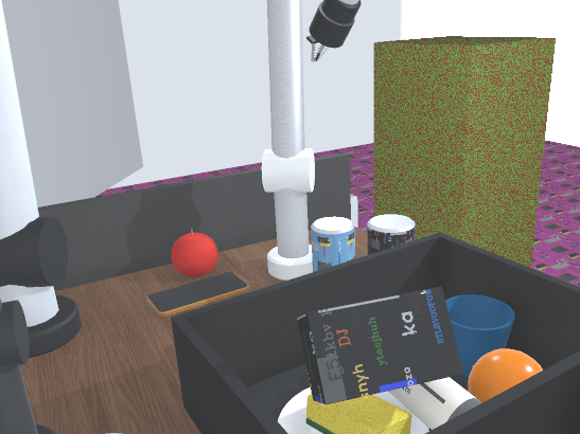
| farther one between the point at <280, 132> and the sponge located at <362, 425> | the point at <280, 132> |
| the phone located at <196, 293> camera depth | 90.5 cm |
| the cup located at <481, 318> depth from viewpoint | 70.6 cm |
| the sponge located at <362, 425> → the box located at <379, 345> length | 8.3 cm |
| the box located at <379, 345> vs the point at <298, 303> closest | the box located at <379, 345> |
| the point at <258, 218> observed depth | 110.1 cm |
| farther from lens, the point at <487, 141> or the point at <510, 383> | the point at <487, 141> |
